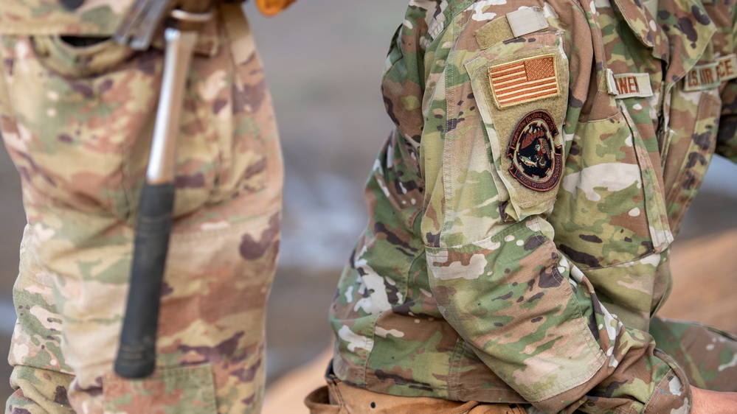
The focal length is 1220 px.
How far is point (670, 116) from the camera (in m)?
1.486
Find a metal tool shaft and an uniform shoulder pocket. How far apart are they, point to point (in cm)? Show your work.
Metal tool shaft: at (156, 216), depth ≈ 102.8 cm
Uniform shoulder pocket: at (524, 116), depth ≈ 128.9 cm
Difference across the image ≈ 35.9 cm
Depth difference = 128.9 − 102.8 = 26.1 cm
Total distance = √(difference across the image² + depth difference²) = √(35.9² + 26.1²) = 44.4 cm
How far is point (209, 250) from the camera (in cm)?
111.0
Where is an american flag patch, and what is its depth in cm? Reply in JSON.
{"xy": [524, 81], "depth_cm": 128.4}
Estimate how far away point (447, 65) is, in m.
1.292
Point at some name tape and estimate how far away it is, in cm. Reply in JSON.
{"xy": [628, 85], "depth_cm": 139.8}
